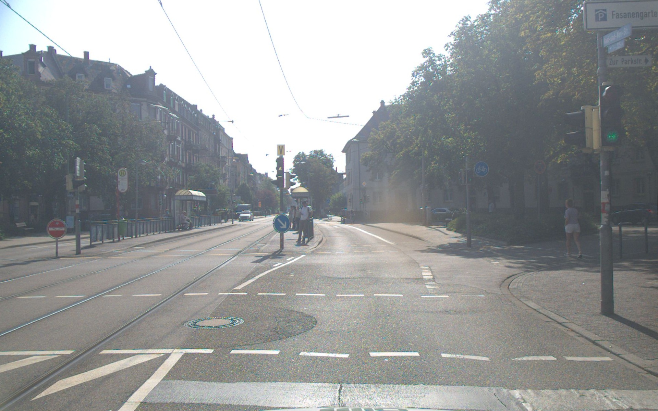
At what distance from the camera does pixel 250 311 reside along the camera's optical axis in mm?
8082

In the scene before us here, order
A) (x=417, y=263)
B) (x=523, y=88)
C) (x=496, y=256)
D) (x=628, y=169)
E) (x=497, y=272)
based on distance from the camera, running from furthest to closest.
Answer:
(x=628, y=169) → (x=523, y=88) → (x=496, y=256) → (x=417, y=263) → (x=497, y=272)

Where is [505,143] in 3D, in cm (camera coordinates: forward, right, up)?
(2637, 815, 265)

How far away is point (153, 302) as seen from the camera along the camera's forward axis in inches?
353

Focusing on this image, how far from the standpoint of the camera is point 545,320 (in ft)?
25.1

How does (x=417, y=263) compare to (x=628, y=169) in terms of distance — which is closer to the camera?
(x=417, y=263)

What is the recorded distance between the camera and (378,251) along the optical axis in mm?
20196

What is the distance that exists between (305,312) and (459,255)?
10.3m

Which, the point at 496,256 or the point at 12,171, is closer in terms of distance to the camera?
the point at 496,256

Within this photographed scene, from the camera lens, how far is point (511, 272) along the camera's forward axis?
13265 millimetres

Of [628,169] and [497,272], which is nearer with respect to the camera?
[497,272]

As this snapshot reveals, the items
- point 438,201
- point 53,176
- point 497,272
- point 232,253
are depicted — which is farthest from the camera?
point 438,201

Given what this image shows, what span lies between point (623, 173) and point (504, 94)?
3238 cm

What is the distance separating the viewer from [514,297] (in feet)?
31.7

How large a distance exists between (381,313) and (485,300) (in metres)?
2.15

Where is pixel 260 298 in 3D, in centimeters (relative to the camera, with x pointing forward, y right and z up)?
(929, -124, -155)

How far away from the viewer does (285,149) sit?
2098cm

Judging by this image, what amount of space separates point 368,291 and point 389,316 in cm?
223

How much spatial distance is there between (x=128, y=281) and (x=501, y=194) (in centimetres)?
5933

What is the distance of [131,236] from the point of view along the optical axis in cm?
2972

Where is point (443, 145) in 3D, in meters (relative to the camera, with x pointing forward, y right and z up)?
(30.16, 5.96, 2.96)

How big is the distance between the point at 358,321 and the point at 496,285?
184 inches

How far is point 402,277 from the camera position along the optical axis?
12.4 m
